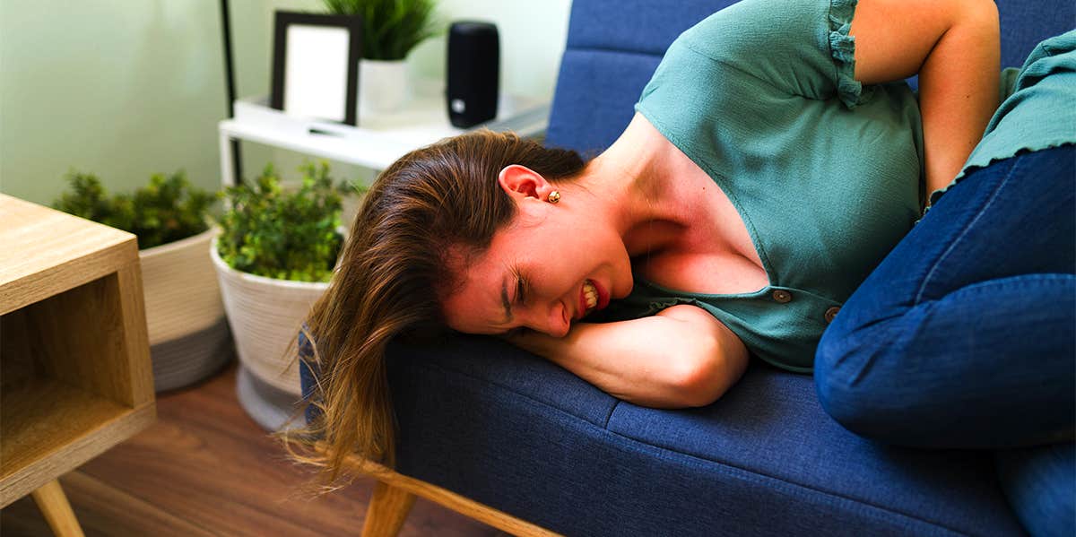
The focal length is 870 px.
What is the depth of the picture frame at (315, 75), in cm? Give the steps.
Opposite edges: (314, 12), (315, 119)
Physical size ≈ 22.9 cm
Size in the image = √((315 − 314)² + (119 − 12)²) = 107 px
Distance = focal length × physical size / size in the image = 870 × 22.9 / 107 = 186.2 cm
